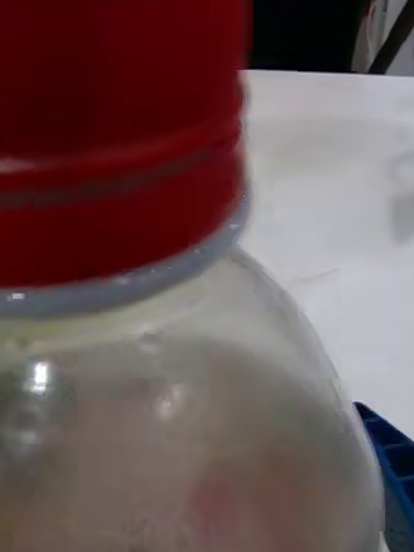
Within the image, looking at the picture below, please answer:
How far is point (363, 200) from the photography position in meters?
0.431

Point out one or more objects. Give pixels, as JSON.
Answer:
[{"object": "bottle", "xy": [106, 377]}]

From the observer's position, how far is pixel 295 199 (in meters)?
0.437

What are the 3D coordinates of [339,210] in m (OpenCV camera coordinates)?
(0.102, -0.051, 0.420)

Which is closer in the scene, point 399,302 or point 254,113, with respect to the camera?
point 399,302

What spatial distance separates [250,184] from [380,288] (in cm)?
16.5

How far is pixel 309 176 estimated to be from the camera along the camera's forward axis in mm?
472

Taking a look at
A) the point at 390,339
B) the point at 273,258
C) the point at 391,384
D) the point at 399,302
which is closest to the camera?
the point at 391,384

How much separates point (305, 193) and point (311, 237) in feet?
0.221

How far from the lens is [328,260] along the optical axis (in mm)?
364

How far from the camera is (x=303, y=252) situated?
1.224ft

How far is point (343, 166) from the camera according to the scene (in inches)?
19.13

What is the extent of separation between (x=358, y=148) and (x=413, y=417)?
32.5cm

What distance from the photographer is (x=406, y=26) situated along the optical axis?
46.31 inches

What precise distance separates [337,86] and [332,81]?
22 mm

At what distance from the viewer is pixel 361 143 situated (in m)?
0.526

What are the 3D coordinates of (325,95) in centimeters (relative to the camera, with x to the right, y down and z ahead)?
(14.3, -21.9, 65.4)
